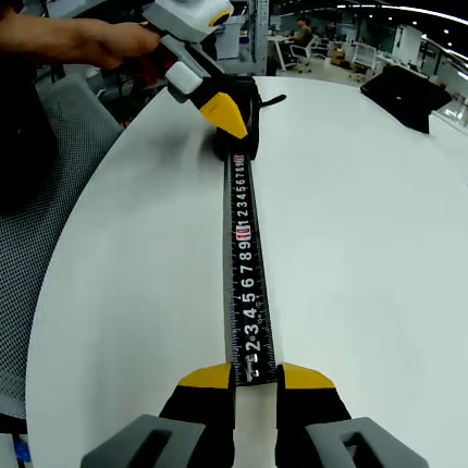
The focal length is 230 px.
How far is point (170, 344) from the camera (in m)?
0.135
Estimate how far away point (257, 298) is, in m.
0.134
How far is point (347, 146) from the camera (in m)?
0.273
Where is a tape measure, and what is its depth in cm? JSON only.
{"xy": [253, 360], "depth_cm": 11.2}
